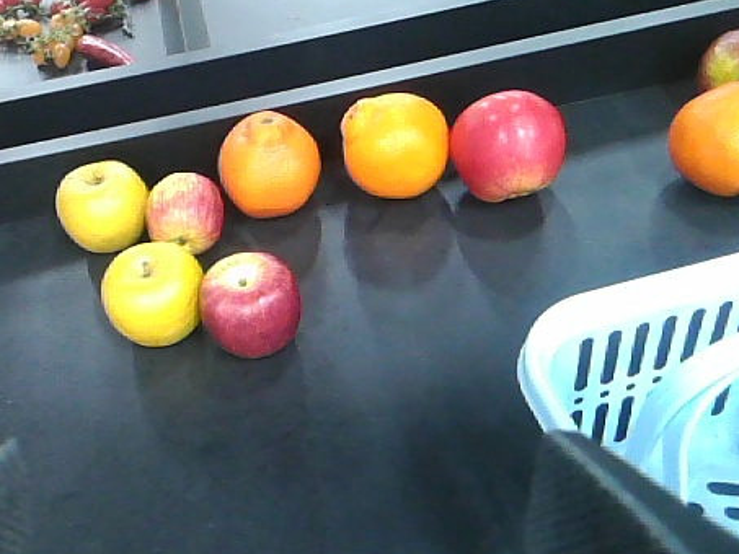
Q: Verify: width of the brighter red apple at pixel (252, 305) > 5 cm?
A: yes
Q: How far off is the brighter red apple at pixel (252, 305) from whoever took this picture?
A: 58.3 cm
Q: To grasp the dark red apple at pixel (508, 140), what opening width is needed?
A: 9.3 cm
